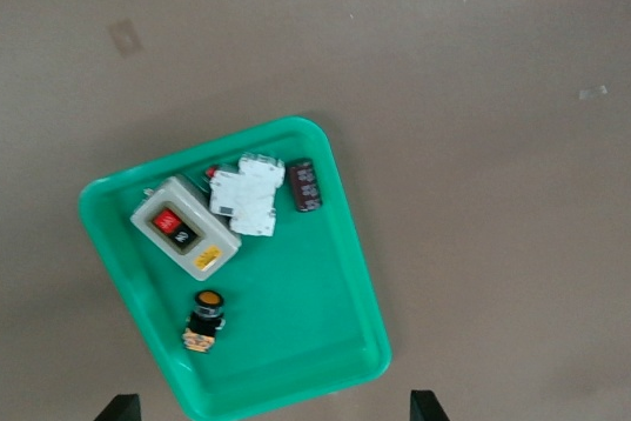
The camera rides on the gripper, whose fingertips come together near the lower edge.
<question>The distance from the gripper fingertips to the green tray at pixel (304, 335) is what (metres)?</question>
<answer>0.397 metres</answer>
